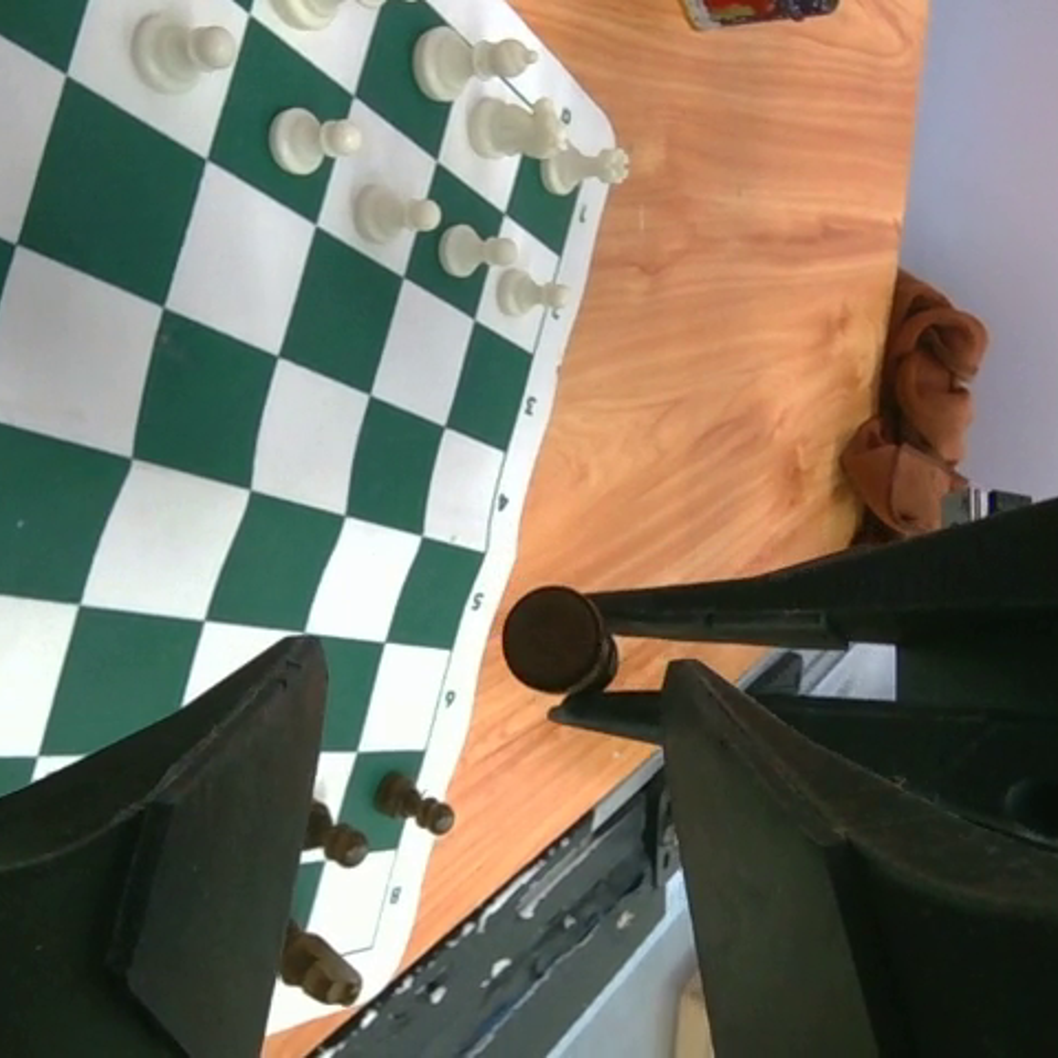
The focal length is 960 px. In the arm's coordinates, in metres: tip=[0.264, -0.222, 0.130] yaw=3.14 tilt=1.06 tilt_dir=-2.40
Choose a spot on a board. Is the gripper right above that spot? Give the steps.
Board: pixel (23, 424)
Going straight down, the gripper lands at: (83, 536)
Error right in the image ≈ -0.012 m
Error up in the image ≈ 0.027 m
Image right, in the arm's axes = (cos(yaw), sin(yaw)) = (cos(3.14), sin(3.14)) = (-1.000, 0.002)
Image up, in the arm's axes = (-sin(yaw), cos(yaw)) = (-0.002, -1.000)
Move = error right * image right + error up * image up = -0.012 * (-1.000, 0.002) + 0.027 * (-0.002, -1.000) = (0.012, -0.027) m
Goal = tip + move = (0.264, -0.222) + (0.012, -0.027) = (0.276, -0.249) m
Distance to move = sqrt(0.012^2 + (-0.027)^2) = 0.030 m
Lined up (within 0.02 m)? 0.030 >= 0.02, so no
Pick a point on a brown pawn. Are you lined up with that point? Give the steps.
Brown pawn: pixel (400, 799)
Going straight down, the gripper lands at: (83, 536)
Error right in the image ≈ 0.104 m
Error up in the image ≈ -0.112 m
Image right, in the arm's axes = (cos(yaw), sin(yaw)) = (cos(3.14), sin(3.14)) = (-1.000, 0.002)
Image up, in the arm's axes = (-sin(yaw), cos(yaw)) = (-0.002, -1.000)
Move = error right * image right + error up * image up = 0.104 * (-1.000, 0.002) + (-0.112) * (-0.002, -1.000) = (-0.104, 0.112) m
Goal = tip + move = (0.264, -0.222) + (-0.104, 0.112) = (0.160, -0.110) m
Distance to move = sqrt((-0.104)^2 + 0.112^2) = 0.153 m
Lined up (within 0.02 m)? 0.153 >= 0.02, so no
